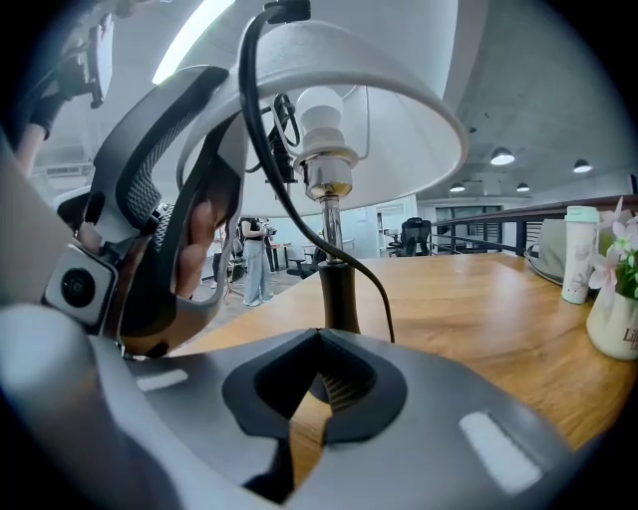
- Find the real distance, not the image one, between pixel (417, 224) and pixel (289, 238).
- About 277.0 cm
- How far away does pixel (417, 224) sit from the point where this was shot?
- About 207.2 cm
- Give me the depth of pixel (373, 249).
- About 308.6 cm
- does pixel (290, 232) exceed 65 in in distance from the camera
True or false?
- True
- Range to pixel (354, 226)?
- About 309.3 cm
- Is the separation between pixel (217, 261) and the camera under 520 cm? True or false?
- True
